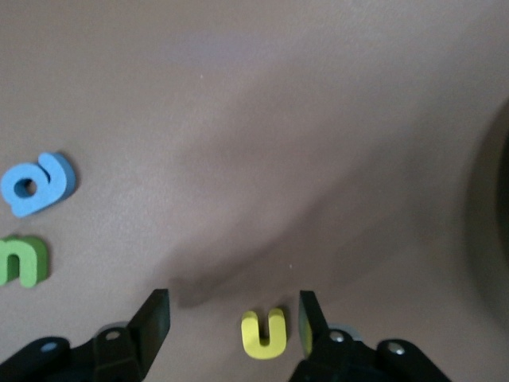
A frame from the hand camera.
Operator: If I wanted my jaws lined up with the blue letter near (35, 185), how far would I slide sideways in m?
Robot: Left by 0.105m
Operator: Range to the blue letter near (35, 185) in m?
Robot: 0.160m
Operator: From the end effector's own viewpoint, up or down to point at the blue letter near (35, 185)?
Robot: Up
